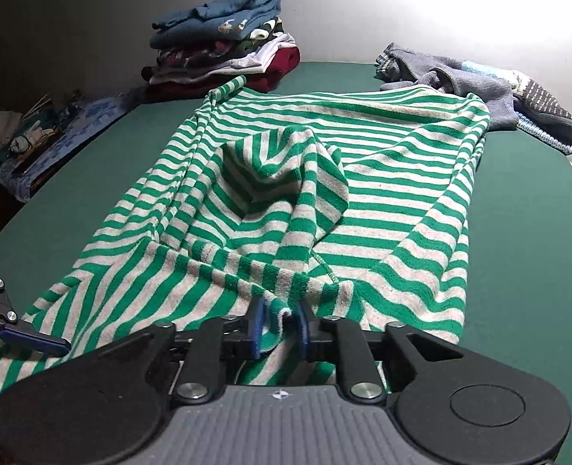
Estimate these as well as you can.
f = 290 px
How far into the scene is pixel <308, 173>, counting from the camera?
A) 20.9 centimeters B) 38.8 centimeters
A
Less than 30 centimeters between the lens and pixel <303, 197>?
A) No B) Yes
B
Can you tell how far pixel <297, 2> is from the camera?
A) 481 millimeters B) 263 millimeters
A
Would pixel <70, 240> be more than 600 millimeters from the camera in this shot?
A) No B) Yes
A
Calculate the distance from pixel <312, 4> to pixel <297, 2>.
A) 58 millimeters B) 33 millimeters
B
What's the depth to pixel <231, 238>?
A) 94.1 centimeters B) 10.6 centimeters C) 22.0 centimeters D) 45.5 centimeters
C
